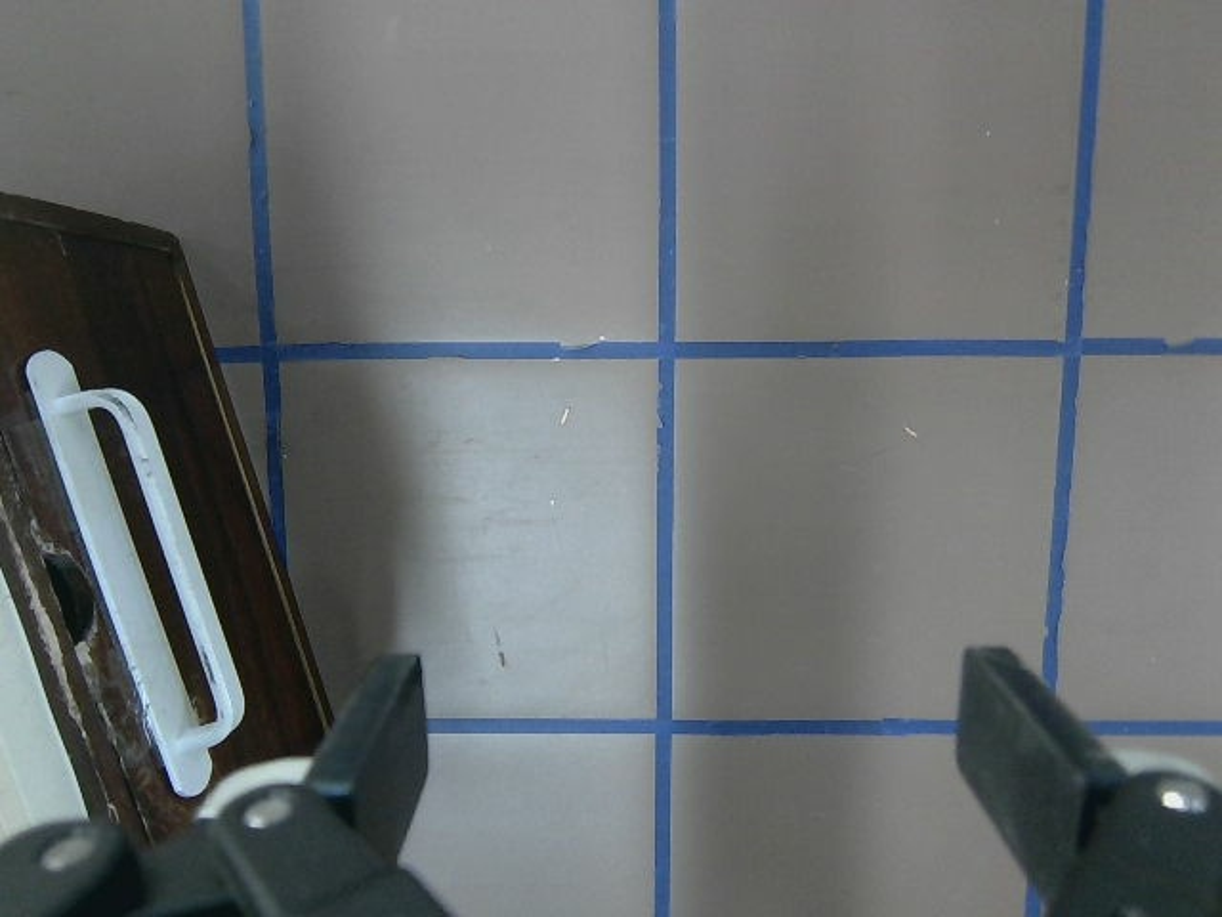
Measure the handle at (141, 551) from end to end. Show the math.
Actual size: about 16.4 cm
Endpoints: (86, 390), (208, 748)
Size in the image = sqrt((208 - 86)^2 + (748 - 390)^2) = 378 px
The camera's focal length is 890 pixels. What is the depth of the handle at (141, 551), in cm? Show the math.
Depth = focal length * actual size / size in the image = 890 * 16.4 / 378 = 38.6 cm
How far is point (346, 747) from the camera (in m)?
0.117
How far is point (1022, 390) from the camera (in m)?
0.522
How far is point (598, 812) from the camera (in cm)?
56.6
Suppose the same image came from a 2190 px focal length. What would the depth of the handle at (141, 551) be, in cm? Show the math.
Depth = focal length * actual size / size in the image = 2190 * 16.4 / 378 = 95.0 cm
